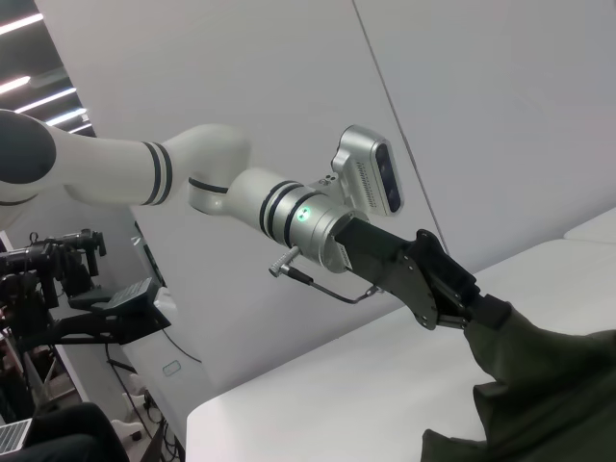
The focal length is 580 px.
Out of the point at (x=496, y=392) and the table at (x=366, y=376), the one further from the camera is the table at (x=366, y=376).
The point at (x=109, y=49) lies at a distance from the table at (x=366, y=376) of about 53 centimeters.
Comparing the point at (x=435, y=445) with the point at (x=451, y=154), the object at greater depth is the point at (x=451, y=154).
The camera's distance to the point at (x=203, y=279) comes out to 83 centimeters.
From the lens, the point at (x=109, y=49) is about 77 centimeters away.
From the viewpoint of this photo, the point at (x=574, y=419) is 43 centimeters away.
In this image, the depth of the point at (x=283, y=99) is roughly 82 centimeters.
